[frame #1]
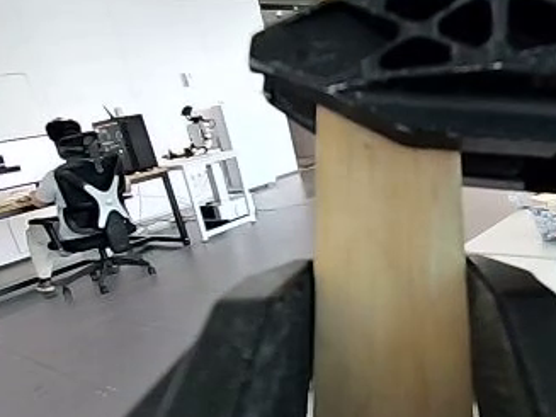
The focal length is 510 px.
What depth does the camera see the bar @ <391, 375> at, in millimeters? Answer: 82
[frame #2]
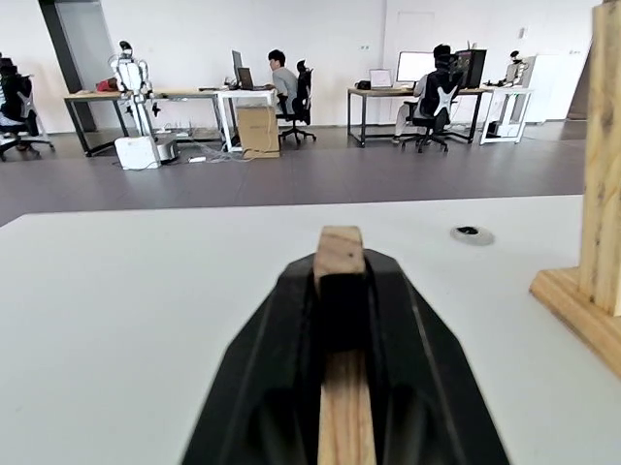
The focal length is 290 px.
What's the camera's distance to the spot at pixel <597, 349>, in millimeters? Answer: 225
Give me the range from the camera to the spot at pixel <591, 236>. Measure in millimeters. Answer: 228
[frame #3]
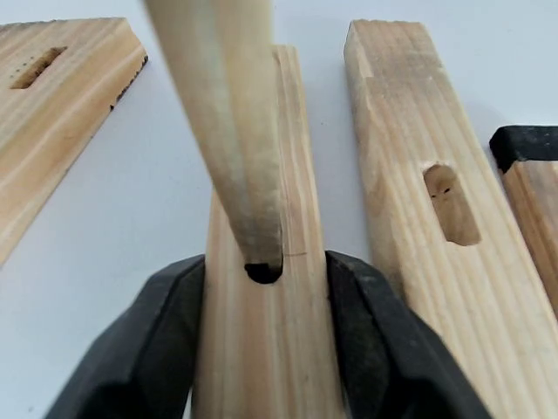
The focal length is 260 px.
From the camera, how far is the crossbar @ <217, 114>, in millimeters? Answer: 44
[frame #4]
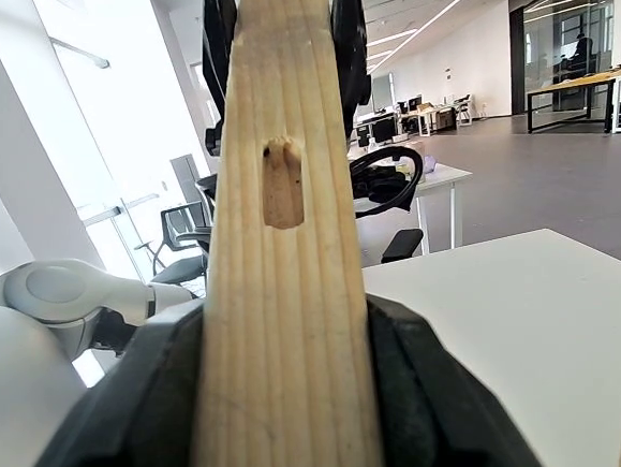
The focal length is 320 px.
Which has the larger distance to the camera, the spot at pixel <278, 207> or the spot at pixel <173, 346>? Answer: spot at pixel <278, 207>
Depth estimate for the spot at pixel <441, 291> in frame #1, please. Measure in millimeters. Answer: 83
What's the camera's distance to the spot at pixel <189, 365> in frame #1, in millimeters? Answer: 65
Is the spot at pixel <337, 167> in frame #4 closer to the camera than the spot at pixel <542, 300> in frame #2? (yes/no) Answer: yes
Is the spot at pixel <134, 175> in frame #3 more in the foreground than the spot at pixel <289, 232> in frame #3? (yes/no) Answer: no
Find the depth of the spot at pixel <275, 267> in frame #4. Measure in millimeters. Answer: 83
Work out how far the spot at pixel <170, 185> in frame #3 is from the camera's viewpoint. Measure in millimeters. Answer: 133
